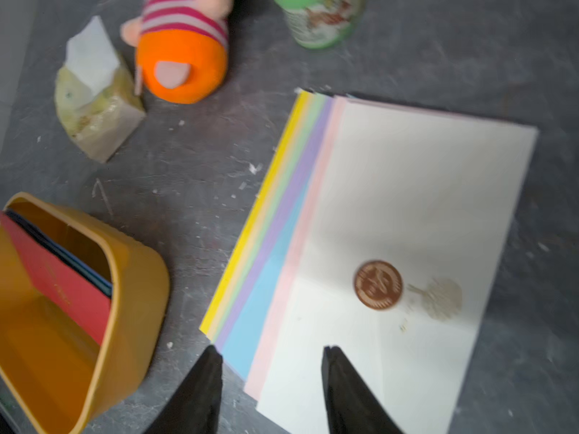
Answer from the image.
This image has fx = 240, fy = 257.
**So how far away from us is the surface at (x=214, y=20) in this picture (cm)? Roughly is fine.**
About 20 centimetres.

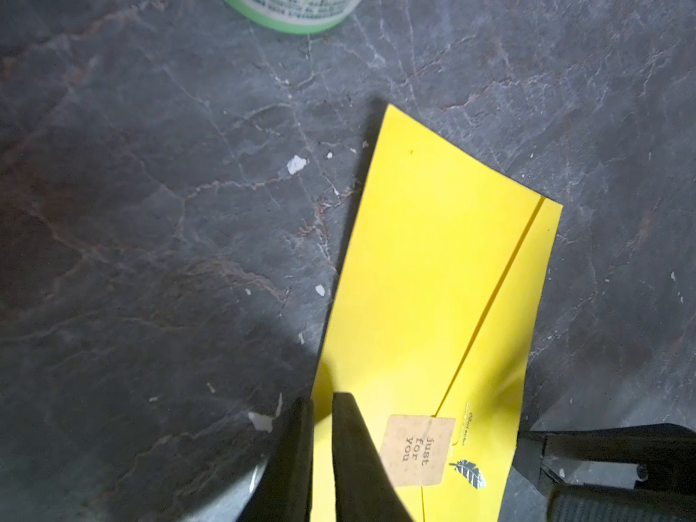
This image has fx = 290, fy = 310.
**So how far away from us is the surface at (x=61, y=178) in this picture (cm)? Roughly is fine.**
About 6 centimetres.

